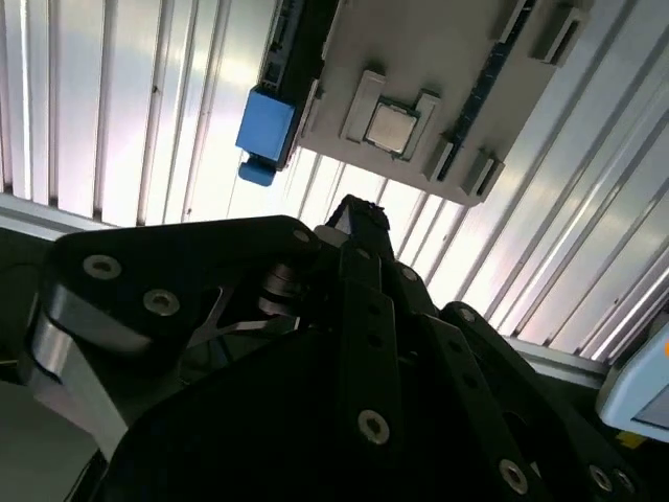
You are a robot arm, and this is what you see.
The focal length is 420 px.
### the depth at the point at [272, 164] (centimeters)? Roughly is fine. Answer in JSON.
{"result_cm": 20}

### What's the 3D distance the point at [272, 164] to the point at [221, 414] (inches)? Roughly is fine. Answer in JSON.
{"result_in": 6}

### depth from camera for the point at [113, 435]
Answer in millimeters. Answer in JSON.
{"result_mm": 65}

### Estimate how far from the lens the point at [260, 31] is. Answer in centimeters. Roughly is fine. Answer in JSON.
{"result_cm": 31}

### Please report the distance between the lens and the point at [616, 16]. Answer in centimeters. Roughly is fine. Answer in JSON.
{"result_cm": 30}

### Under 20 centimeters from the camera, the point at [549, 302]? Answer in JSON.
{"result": false}

